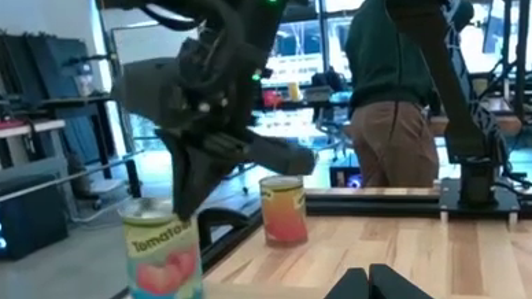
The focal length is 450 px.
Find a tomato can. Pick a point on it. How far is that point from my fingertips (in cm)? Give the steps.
Where the fingertips would meet: at (365, 285), depth ≈ 11.0 cm
Tomato can: at (166, 261), depth ≈ 38.9 cm
Forward = object depth - fingertip depth = 38.9 - 11.0 = 27.9 cm
Right of the fingertips ≈ -14.8 cm
Down from the fingertips ≈ 2.8 cm
Straight-line distance = √(forward² + right² + down²) = √(27.9² + (-14.8)² + 2.8²) = 31.7 cm
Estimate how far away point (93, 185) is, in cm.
388.7
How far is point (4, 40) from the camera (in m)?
3.587
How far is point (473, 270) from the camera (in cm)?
55.3
